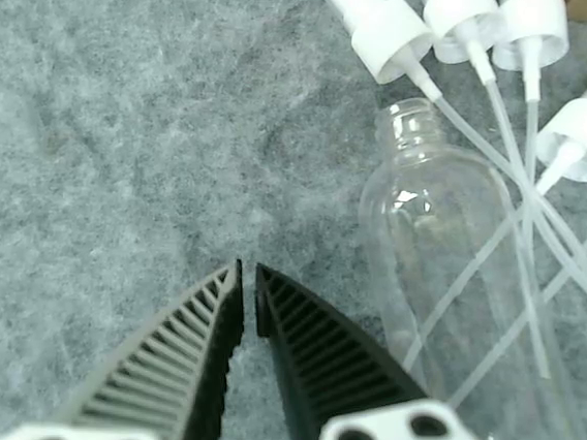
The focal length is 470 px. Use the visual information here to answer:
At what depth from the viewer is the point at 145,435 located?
0.07 metres

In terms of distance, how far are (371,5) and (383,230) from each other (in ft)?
0.24

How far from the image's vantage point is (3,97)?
0.544 feet

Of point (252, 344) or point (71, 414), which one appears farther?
point (252, 344)

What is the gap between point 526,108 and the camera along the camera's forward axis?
0.16 metres

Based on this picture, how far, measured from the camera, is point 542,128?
0.521 feet

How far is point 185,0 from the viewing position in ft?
0.56

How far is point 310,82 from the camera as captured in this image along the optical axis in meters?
0.16

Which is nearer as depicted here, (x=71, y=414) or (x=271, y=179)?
(x=71, y=414)

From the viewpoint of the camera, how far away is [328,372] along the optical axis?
3.62 inches

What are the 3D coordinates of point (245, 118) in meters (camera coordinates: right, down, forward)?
(-0.017, -0.035, 0.162)

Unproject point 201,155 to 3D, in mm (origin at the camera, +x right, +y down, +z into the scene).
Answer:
(-32, -22, 160)

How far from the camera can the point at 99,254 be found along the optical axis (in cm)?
15.4

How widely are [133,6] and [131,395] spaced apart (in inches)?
5.57

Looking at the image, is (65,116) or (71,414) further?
(65,116)

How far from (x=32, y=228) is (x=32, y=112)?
42 millimetres

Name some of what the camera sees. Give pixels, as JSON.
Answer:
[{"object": "bottle", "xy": [450, 243]}, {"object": "spray tops", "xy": [460, 5]}]

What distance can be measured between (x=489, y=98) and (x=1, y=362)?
0.602 feet
